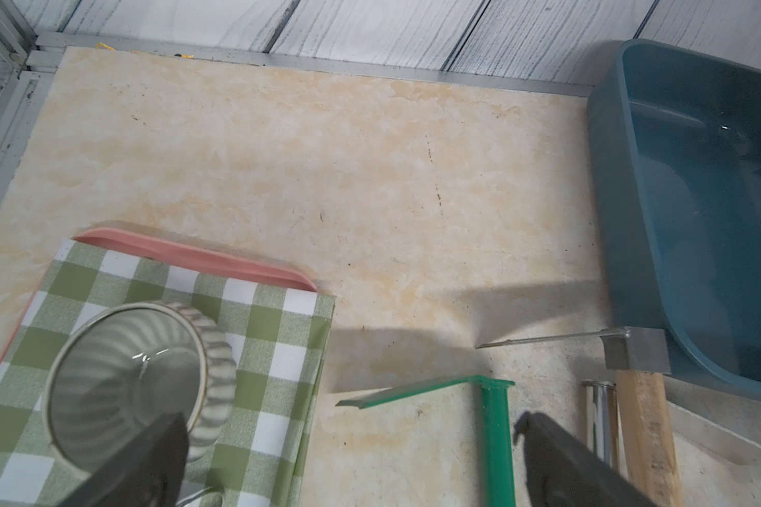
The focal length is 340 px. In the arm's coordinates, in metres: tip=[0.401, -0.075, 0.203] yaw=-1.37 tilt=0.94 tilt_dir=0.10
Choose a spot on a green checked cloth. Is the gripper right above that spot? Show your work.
Green checked cloth: pixel (3, 478)
Going straight down, the gripper lands at: (307, 415)
Offset right in the picture ≈ -0.193 m
Offset up in the picture ≈ -0.034 m
Picture right, in the arm's axes = (cos(yaw), sin(yaw)) = (cos(-1.37), sin(-1.37)) = (0.199, -0.980)
Picture up, in the arm's axes = (-sin(yaw), cos(yaw)) = (0.980, 0.199)
Move = offset right × picture right + offset up × picture up = -0.193 × (0.199, -0.980) + (-0.034) × (0.980, 0.199) = (-0.072, 0.182) m
New position = tip + move = (0.401, -0.075) + (-0.072, 0.182) = (0.329, 0.107) m
Distance to move = √((-0.072)² + 0.182²) = 0.196 m
Lined up (within 0.02 m)? 0.196 ≥ 0.02, so no
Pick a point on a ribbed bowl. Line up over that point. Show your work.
Ribbed bowl: pixel (147, 362)
Going straight down, the gripper lands at: (307, 415)
Offset right in the picture ≈ -0.121 m
Offset up in the picture ≈ 0.032 m
Picture right, in the arm's axes = (cos(yaw), sin(yaw)) = (cos(-1.37), sin(-1.37)) = (0.199, -0.980)
Picture up, in the arm's axes = (-sin(yaw), cos(yaw)) = (0.980, 0.199)
Move = offset right × picture right + offset up × picture up = -0.121 × (0.199, -0.980) + 0.032 × (0.980, 0.199) = (0.007, 0.125) m
New position = tip + move = (0.401, -0.075) + (0.007, 0.125) = (0.408, 0.050) m
Distance to move = √(0.007² + 0.125²) = 0.125 m
Lined up before the move (within 0.02 m)? 0.125 ≥ 0.02, so no
